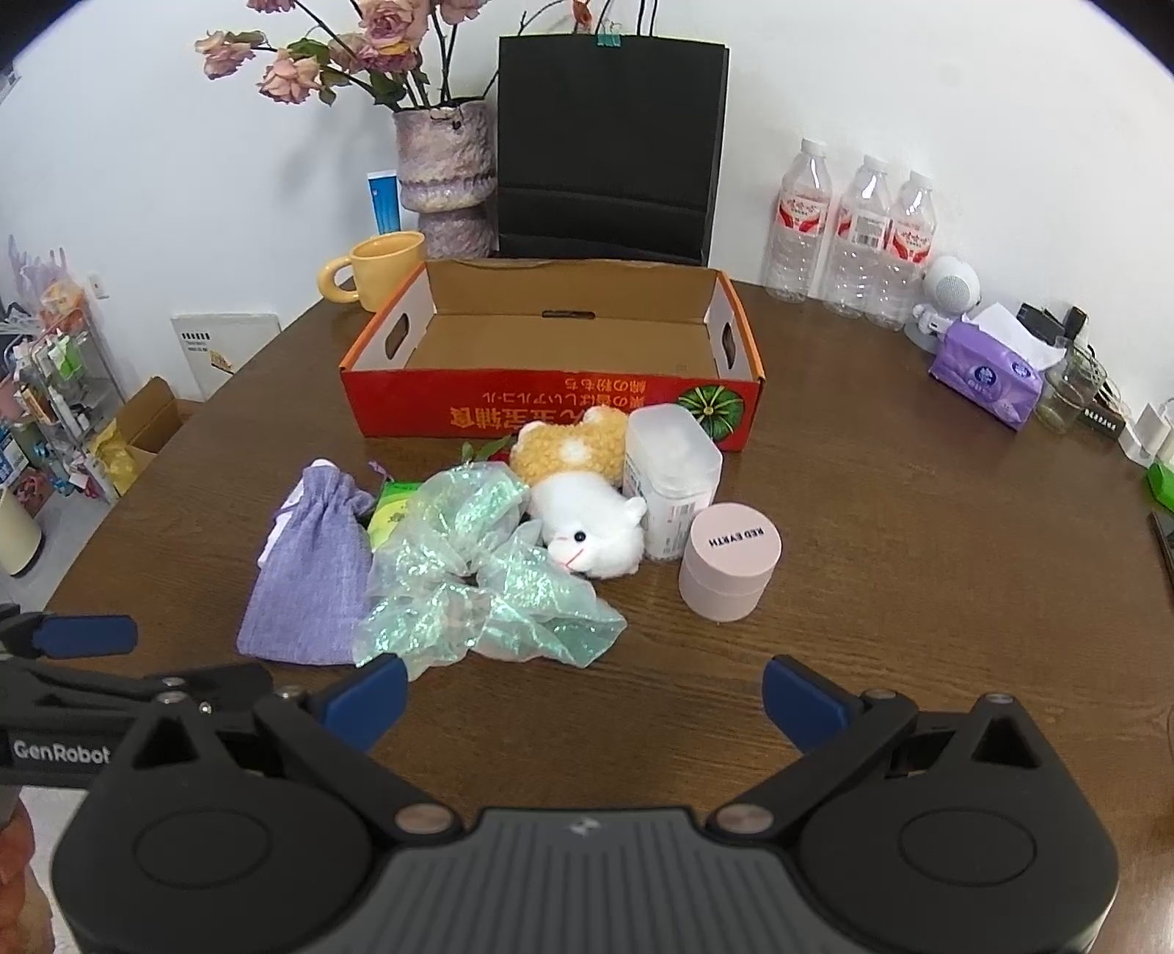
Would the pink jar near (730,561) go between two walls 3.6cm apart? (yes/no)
no
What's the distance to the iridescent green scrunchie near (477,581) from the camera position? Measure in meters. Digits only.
0.309
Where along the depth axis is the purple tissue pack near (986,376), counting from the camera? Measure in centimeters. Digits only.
48.5
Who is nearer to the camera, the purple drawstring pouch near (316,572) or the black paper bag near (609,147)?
purple drawstring pouch
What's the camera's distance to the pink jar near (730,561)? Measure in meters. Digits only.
0.301
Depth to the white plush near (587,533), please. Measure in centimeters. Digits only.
32.1
